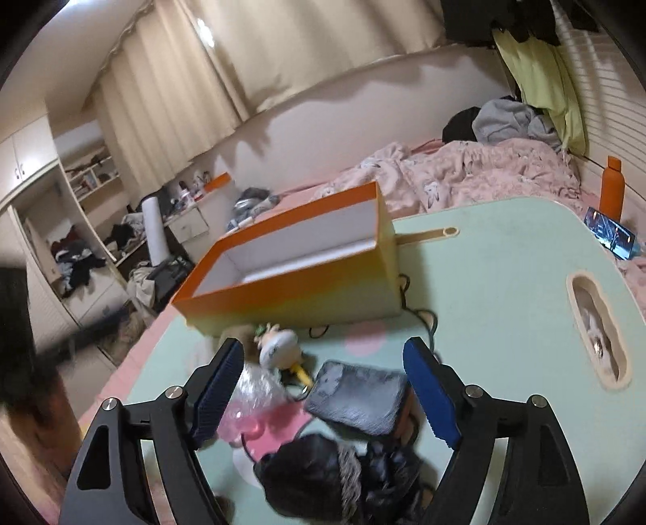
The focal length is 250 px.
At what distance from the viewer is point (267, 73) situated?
1067 millimetres

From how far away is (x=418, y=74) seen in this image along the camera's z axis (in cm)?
89.4

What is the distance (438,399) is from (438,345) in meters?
0.097

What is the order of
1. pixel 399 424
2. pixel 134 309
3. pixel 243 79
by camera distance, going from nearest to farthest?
pixel 399 424, pixel 243 79, pixel 134 309

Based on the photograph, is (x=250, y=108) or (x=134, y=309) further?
(x=134, y=309)

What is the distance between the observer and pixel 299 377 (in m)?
0.187

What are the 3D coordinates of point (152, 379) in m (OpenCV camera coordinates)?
(-0.250, 0.156, 0.279)

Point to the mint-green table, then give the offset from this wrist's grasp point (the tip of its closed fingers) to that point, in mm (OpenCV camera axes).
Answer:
(504, 282), offset (150, -29, 36)

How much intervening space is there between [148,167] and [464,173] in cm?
225.0

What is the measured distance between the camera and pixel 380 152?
1.058 meters

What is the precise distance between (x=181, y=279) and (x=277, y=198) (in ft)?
3.068

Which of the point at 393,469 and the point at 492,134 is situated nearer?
the point at 393,469

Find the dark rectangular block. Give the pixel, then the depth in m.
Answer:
(357,397), 0.128 m

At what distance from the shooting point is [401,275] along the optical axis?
0.233 meters

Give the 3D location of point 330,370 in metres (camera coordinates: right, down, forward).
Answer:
(0.005, 0.062, 0.151)

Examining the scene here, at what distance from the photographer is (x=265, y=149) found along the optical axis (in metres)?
1.428

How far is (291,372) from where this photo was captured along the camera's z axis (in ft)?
0.646

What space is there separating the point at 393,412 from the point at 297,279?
4.66 inches

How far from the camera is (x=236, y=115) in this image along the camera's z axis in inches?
47.85
